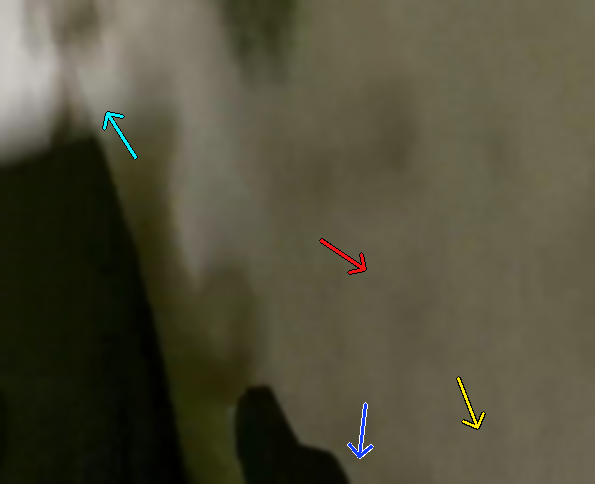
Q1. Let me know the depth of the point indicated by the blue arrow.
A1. 15.3 centimeters

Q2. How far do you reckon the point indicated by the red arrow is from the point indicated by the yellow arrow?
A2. 5.6 centimeters

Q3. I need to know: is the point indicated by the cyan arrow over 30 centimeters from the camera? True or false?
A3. False

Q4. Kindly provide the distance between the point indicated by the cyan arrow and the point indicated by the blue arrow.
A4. 12.4 centimeters

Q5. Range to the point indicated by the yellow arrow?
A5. 14.8 centimeters

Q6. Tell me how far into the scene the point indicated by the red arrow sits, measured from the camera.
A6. 14.8 centimeters

